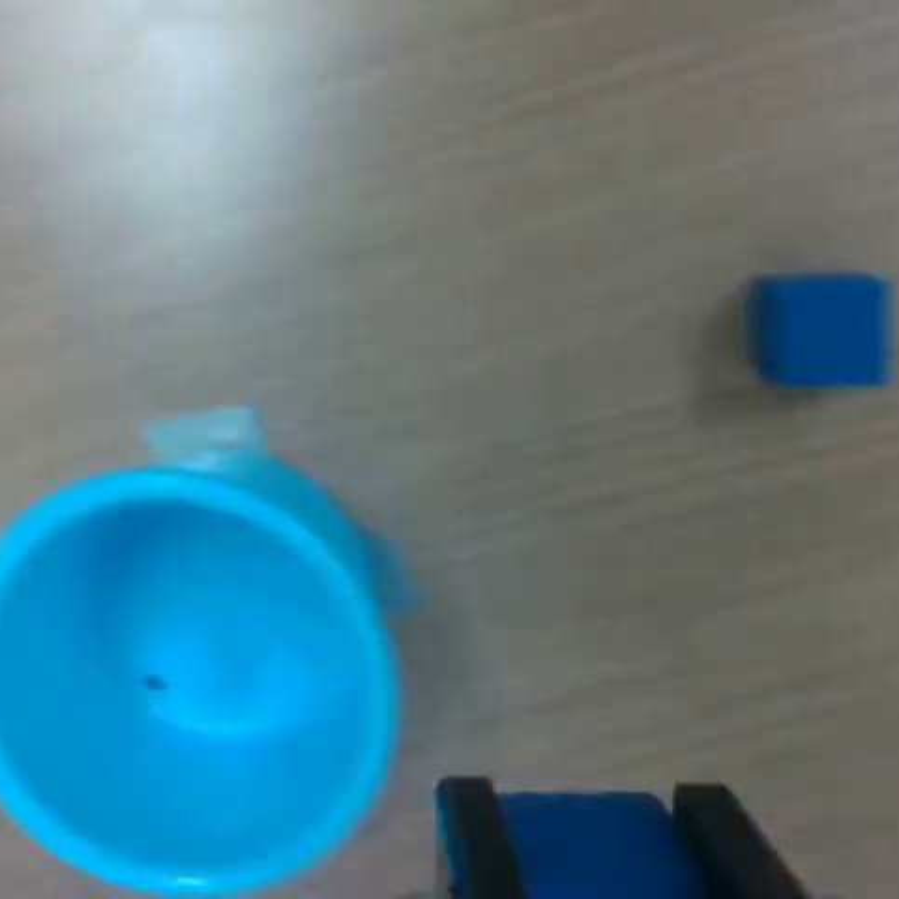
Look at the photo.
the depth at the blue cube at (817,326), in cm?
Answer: 27.6
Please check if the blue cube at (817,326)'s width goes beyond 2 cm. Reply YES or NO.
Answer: YES
